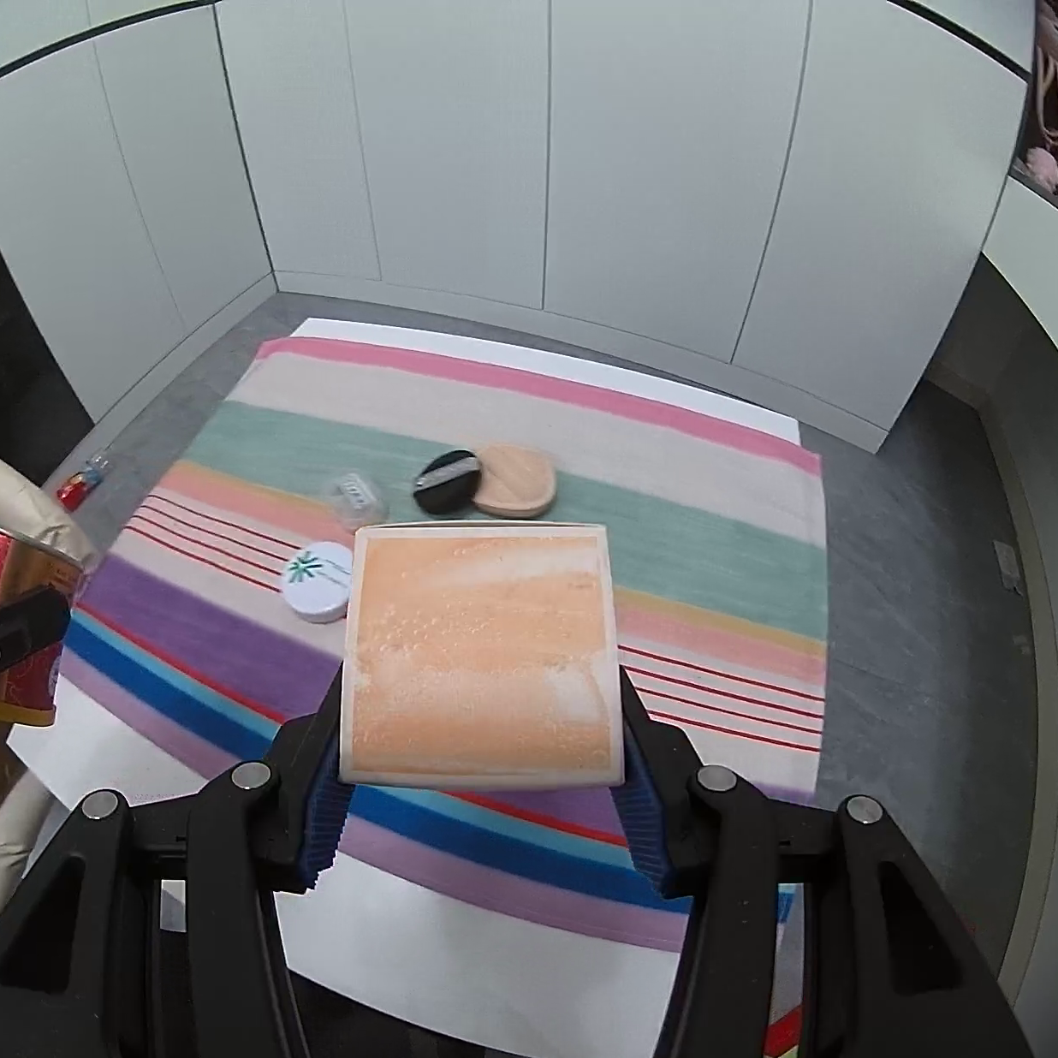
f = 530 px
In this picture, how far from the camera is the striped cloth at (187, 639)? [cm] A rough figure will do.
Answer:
33 cm
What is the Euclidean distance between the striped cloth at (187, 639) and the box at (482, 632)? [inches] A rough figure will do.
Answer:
13 in
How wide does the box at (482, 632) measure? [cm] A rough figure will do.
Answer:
5 cm
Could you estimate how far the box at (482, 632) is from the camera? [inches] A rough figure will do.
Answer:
4 in
